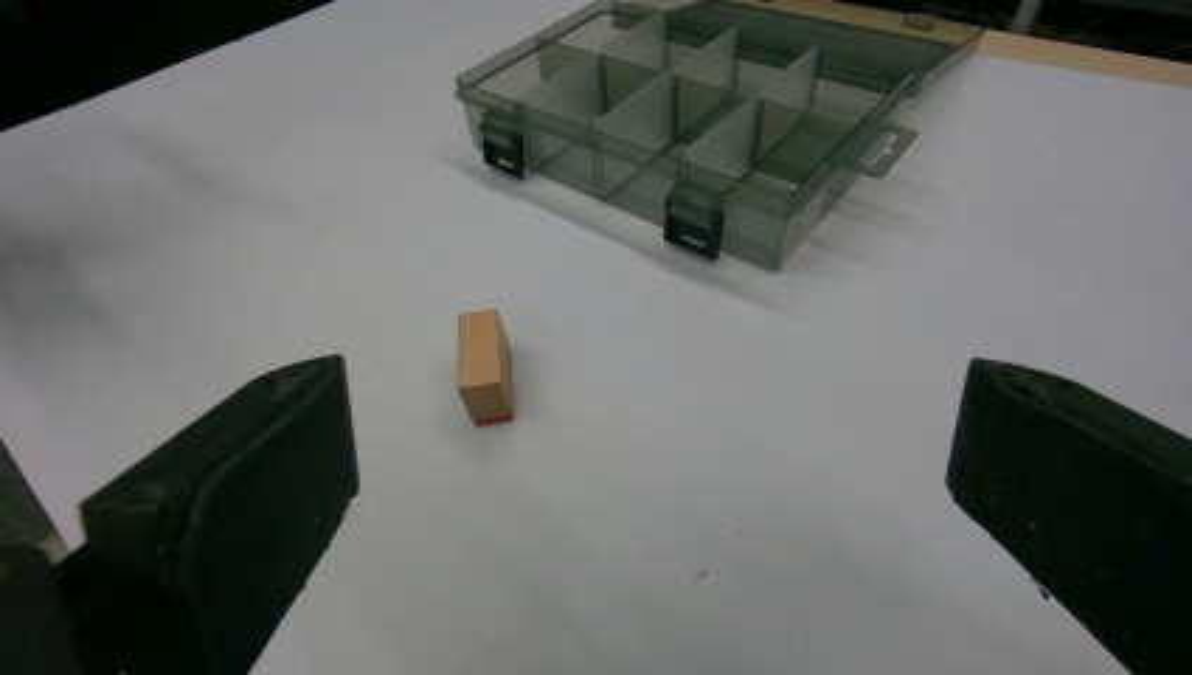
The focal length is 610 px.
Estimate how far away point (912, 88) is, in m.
0.300
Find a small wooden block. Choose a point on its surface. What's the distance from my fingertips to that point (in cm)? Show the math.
Where the fingertips would meet: pixel (643, 372), depth ~ 11.2 cm
Small wooden block: pixel (484, 372), depth ~ 20.9 cm
Forward = object depth - fingertip depth = 20.9 - 11.2 = 9.7 cm
Right of the fingertips ~ -4.6 cm
Down from the fingertips ~ 0.6 cm
Total distance = sqrt(forward**2 + right**2 + down**2) = sqrt(9.7**2 + (-4.6)**2 + 0.6**2) = 10.8 cm
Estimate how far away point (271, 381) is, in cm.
7.5
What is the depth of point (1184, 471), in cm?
5.8
